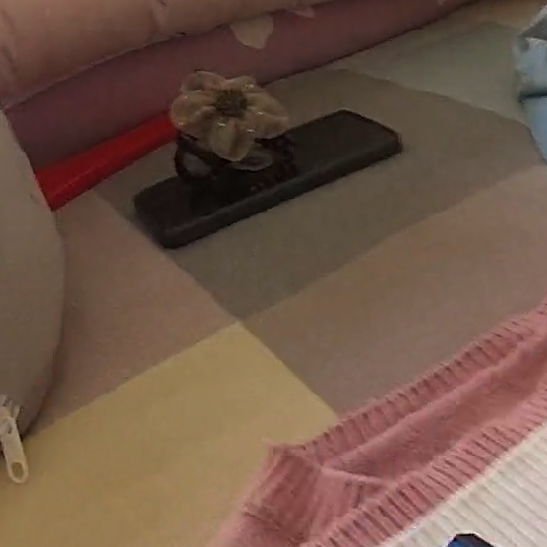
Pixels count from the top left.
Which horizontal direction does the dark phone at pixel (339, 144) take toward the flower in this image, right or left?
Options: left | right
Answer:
left
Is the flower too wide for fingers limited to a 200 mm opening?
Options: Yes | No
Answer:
No
